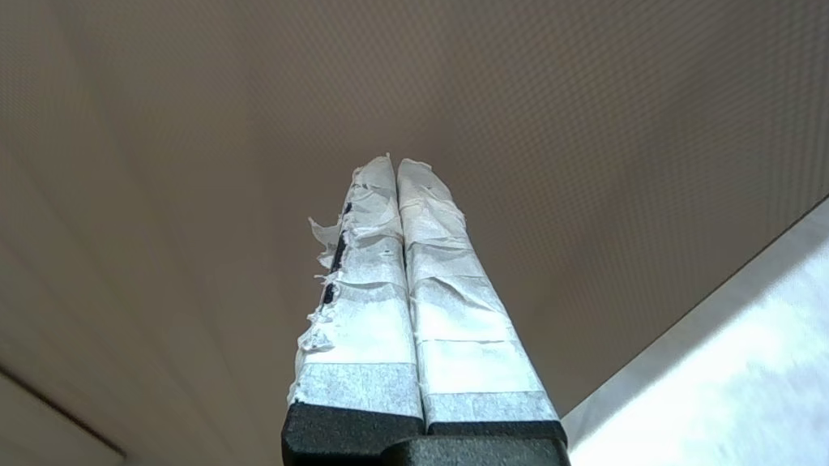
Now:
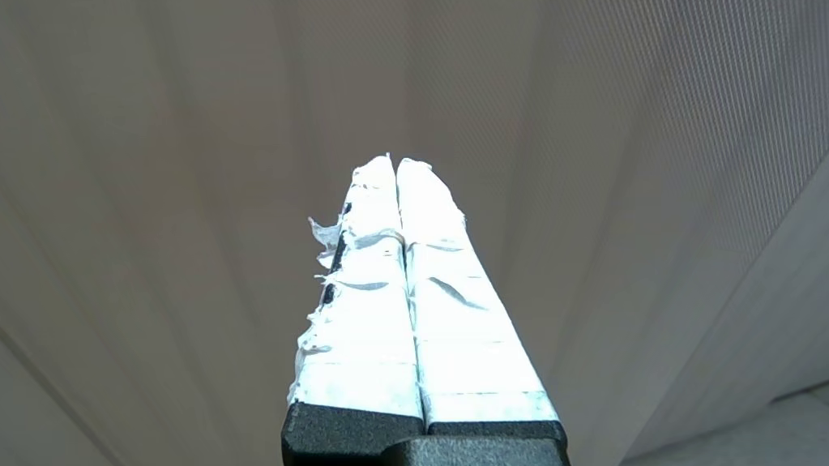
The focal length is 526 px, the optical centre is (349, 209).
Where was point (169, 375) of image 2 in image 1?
[3, 252]
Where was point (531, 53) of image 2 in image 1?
out of view
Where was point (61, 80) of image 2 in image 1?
out of view
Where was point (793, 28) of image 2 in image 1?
out of view
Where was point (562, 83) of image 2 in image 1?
out of view
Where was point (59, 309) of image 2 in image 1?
out of view
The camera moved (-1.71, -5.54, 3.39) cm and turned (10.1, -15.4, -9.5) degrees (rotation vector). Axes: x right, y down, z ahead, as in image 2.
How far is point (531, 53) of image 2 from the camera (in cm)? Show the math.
In image 1: out of view, so can't triangulate
Depth ≈ 28.8 cm
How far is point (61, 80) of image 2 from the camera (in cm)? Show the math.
In image 1: out of view, so can't triangulate
Depth ≈ 23.2 cm
